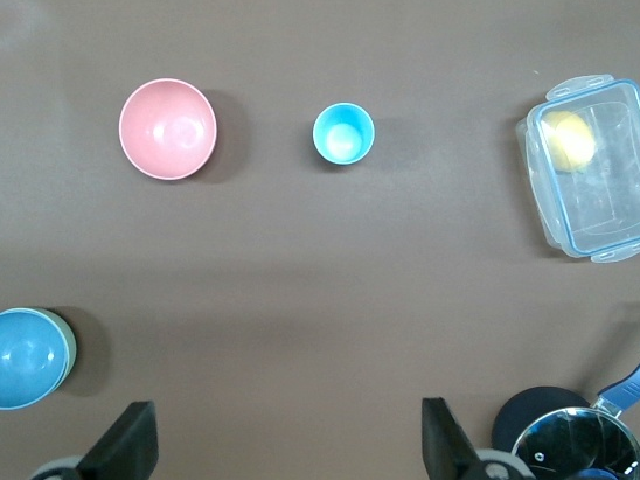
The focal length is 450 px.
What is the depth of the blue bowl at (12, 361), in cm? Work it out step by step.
True span ~ 14.0 cm
Edge pixels: (14, 308), (14, 409)
Apparent span = 409 - 308 = 101 px
Distance from the camera = focal length * true span / apparent span = 450 * 14.0 / 101 = 62.4 cm
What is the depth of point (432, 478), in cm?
13.5
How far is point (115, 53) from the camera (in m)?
0.658
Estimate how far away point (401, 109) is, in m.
0.641
